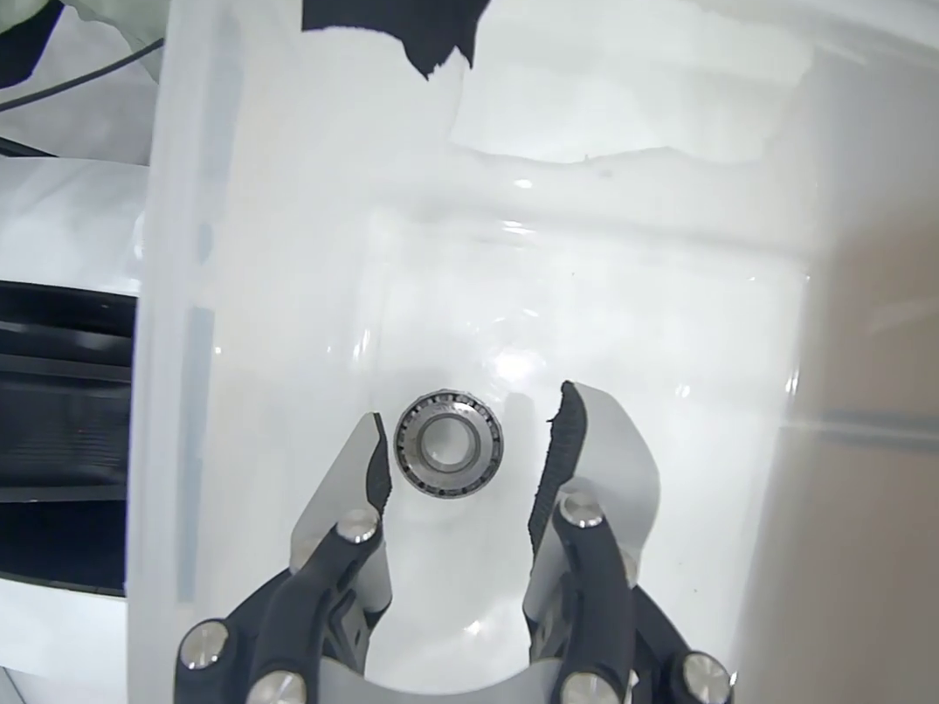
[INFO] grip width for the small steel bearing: 37 mm.
